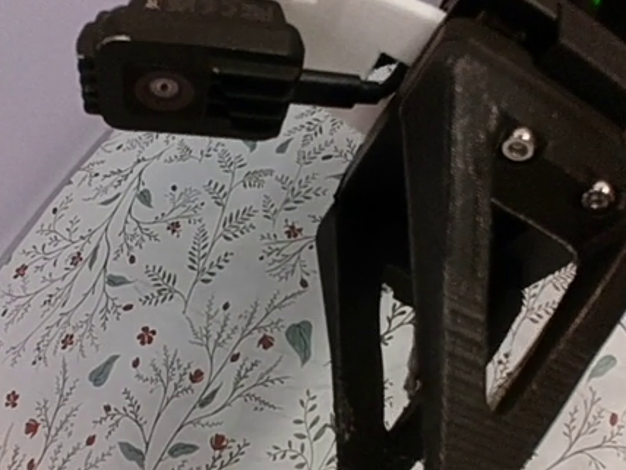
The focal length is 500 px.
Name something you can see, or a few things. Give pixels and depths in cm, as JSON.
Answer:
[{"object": "cloth", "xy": [135, 391], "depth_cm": 33.9}]

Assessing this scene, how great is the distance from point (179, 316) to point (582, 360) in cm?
33.0

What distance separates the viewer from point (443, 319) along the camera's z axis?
79mm

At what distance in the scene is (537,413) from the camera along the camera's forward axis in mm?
79

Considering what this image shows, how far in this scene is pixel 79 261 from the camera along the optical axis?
43.8 centimetres

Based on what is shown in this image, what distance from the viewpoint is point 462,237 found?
3.19 inches

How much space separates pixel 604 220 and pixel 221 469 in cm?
27.9

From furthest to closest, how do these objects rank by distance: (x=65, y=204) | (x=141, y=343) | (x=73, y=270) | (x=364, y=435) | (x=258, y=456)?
(x=65, y=204) → (x=73, y=270) → (x=141, y=343) → (x=258, y=456) → (x=364, y=435)

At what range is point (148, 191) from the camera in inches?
18.64

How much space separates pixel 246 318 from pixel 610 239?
0.30 meters

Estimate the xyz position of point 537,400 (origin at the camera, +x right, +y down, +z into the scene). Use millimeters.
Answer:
(40, 29, 80)

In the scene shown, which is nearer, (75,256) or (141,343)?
(141,343)

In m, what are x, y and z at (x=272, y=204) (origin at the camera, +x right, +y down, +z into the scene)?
(-0.034, -0.026, 0.422)

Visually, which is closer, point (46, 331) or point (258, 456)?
point (258, 456)

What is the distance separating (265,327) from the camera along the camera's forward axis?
1.150 feet

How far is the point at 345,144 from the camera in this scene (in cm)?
44.8

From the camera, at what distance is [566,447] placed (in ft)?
0.82

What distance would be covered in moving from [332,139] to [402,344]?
0.21 m
